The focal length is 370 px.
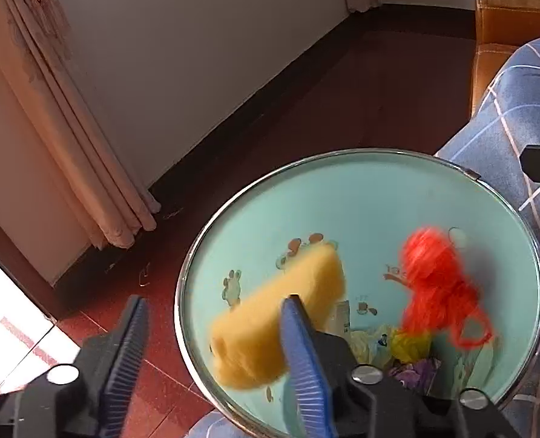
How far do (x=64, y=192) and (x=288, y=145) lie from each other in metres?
0.861

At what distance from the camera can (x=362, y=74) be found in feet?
5.863

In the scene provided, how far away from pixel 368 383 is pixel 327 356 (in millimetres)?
16

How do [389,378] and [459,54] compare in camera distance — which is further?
[459,54]

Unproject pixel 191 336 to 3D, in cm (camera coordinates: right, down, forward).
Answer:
(-4.2, 6.5, 19.6)

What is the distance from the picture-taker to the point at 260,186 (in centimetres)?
27.7

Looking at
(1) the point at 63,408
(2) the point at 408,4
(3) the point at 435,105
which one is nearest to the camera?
(1) the point at 63,408

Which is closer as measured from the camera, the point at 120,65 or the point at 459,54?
the point at 120,65

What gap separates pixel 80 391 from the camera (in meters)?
0.070

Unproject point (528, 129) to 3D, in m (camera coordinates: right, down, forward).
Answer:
(0.219, -0.072, 0.251)

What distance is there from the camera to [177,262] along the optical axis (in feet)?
3.584

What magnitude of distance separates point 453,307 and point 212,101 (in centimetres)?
132.8

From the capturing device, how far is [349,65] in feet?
6.226

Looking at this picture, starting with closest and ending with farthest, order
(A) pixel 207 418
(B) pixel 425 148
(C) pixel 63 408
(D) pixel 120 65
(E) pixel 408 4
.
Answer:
(C) pixel 63 408
(A) pixel 207 418
(D) pixel 120 65
(B) pixel 425 148
(E) pixel 408 4

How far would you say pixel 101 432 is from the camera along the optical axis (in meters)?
0.061

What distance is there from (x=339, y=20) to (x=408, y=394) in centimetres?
249.1

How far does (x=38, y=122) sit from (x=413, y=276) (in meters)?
0.855

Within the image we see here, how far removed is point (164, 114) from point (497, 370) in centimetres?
119.4

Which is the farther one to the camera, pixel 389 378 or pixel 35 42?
pixel 35 42

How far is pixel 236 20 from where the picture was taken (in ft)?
4.481

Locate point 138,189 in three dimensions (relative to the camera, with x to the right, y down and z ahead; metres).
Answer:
(-0.358, -0.081, 0.980)

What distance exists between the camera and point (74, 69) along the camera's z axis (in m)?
0.739

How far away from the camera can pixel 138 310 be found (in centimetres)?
10.5
